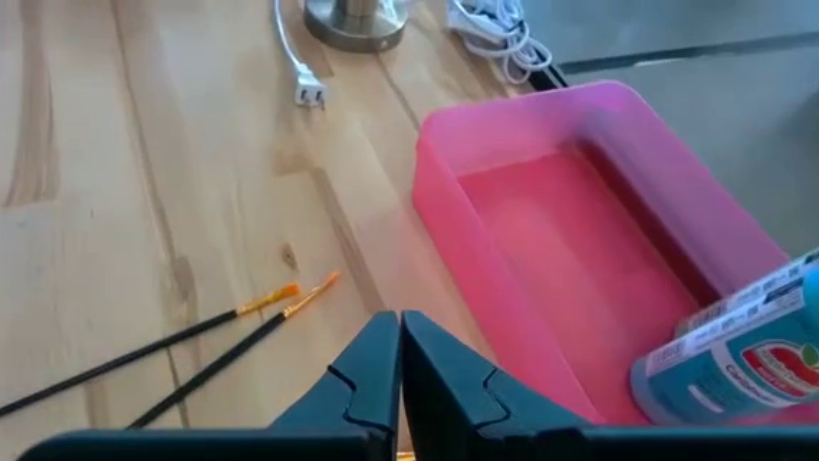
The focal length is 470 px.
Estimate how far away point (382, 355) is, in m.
0.081
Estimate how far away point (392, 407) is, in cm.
6.5
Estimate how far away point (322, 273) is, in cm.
30.6
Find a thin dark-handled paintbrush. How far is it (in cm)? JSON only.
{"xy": [288, 292], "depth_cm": 29.2}
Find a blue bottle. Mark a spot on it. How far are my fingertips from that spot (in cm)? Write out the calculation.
Where the fingertips would meet: pixel (409, 333), depth ≈ 10.9 cm
Blue bottle: pixel (742, 368), depth ≈ 22.3 cm
Forward = object depth - fingertip depth = 22.3 - 10.9 = 11.4 cm
Right of the fingertips ≈ 17.2 cm
Down from the fingertips ≈ 3.7 cm
Total distance = √(forward² + right² + down²) = √(11.4² + 17.2² + 3.7²) = 21.0 cm
